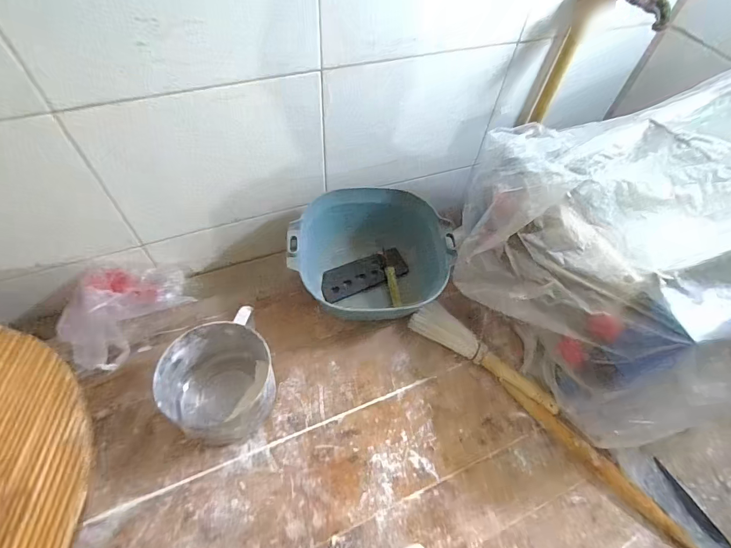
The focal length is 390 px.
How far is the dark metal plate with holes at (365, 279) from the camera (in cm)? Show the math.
Edges: (321, 290), (405, 261)
Physical size across the view ≈ 16.2 cm
Apparent size = sqrt((405 - 321)^2 + (290 - 261)^2) = 89 px
Distance = focal length * physical size / apparent size = 390 * 16.2 / 89 = 71.0 cm
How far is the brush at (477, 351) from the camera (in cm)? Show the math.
Edges: (410, 317), (557, 405)
Physical size across the view ≈ 27.2 cm
Apparent size = sqrt((557 - 410)^2 + (405 - 317)^2) = 171 px
Distance = focal length * physical size / apparent size = 390 * 27.2 / 171 = 62.0 cm
